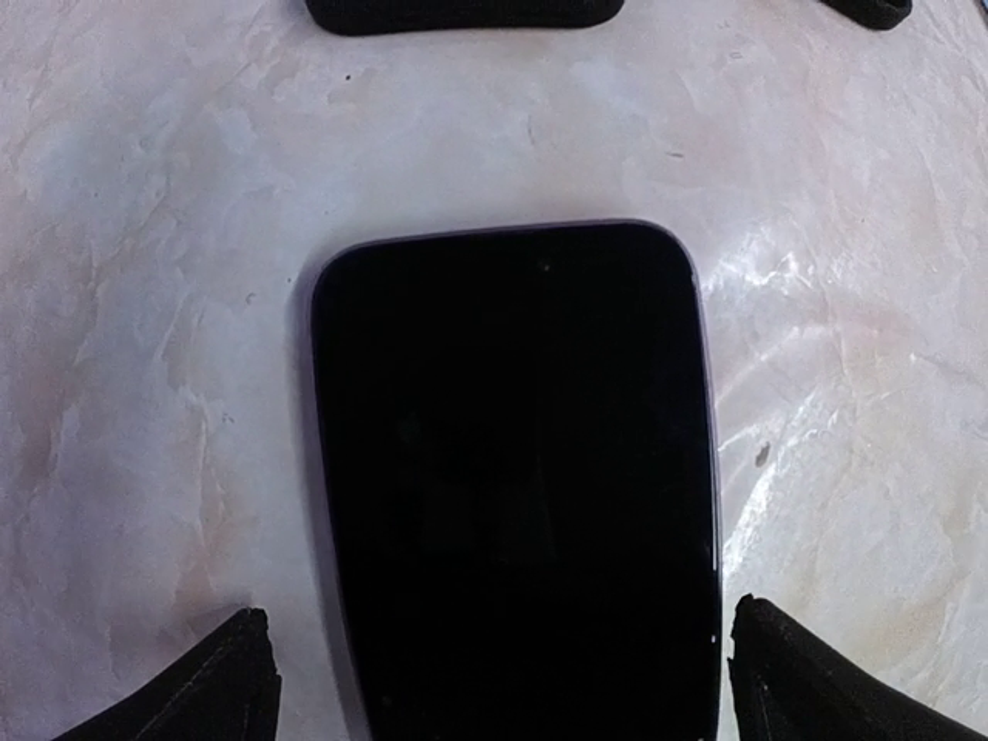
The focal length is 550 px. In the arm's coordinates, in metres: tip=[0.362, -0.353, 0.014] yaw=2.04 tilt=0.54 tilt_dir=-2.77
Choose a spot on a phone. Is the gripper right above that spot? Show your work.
Phone: at (513, 400)
Where the gripper would land: (502, 641)
Gap right in the picture ~ 0.002 m
Gap up in the picture ~ 0.046 m
Picture right, in the arm's axes = (cos(yaw), sin(yaw)) = (cos(2.04), sin(2.04)) = (-0.452, 0.892)
Picture up, in the arm's axes = (-sin(yaw), cos(yaw)) = (-0.892, -0.452)
Move = gap right * picture right + gap up * picture up = 0.002 * (-0.452, 0.892) + 0.046 * (-0.892, -0.452) = (-0.042, -0.019) m
Target = tip + move = (0.362, -0.353) + (-0.042, -0.019) = (0.320, -0.372) m
Length of the move = sqrt((-0.042)**2 + (-0.019)**2) = 0.046 m
Lined up (within 0.02 m)? 0.046 >= 0.02, so no
